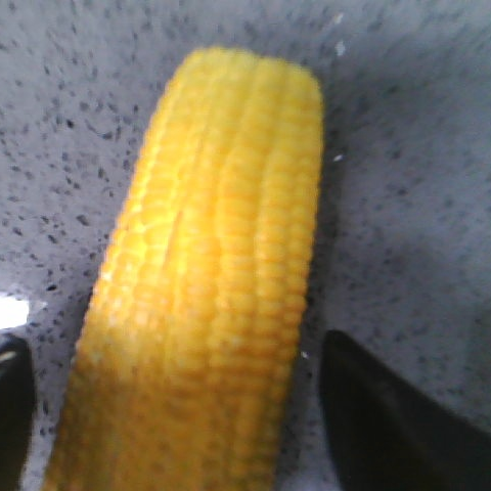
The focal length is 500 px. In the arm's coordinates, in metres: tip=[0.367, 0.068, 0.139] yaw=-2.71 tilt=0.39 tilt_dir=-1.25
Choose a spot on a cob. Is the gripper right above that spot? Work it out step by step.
Cob: at (212, 297)
Going straight down, the gripper lands at: (178, 370)
Offset right in the image ~ 0.007 m
Offset up in the image ~ 0.019 m
Image right, in the arm's axes = (cos(yaw), sin(yaw)) = (cos(-2.71), sin(-2.71)) = (-0.908, -0.418)
Image up, in the arm's axes = (-sin(yaw), cos(yaw)) = (0.418, -0.908)
Move = offset right * image right + offset up * image up = 0.007 * (-0.908, -0.418) + 0.019 * (0.418, -0.908) = (0.002, -0.020) m
New position = tip + move = (0.367, 0.068) + (0.002, -0.020) = (0.369, 0.048) m
Distance to move = sqrt(0.002**2 + (-0.020)**2) = 0.02010 m
Lined up (within 0.02 m)? 0.02010 >= 0.02, so no
